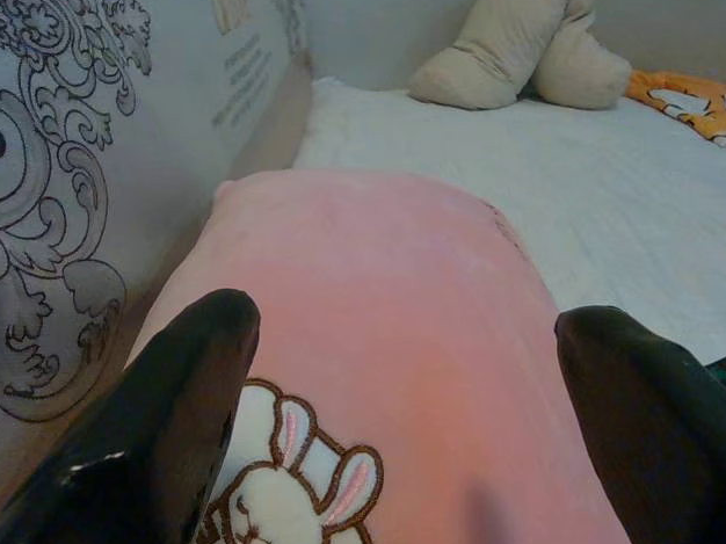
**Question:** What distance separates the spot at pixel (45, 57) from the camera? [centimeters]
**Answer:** 22.9

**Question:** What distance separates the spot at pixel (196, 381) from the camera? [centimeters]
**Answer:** 7.1

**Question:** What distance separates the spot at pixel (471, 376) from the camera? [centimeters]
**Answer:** 18.4

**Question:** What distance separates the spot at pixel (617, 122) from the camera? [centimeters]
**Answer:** 92.8

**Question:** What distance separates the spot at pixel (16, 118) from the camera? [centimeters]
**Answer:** 20.7

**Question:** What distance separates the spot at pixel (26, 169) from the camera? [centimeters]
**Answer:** 20.8

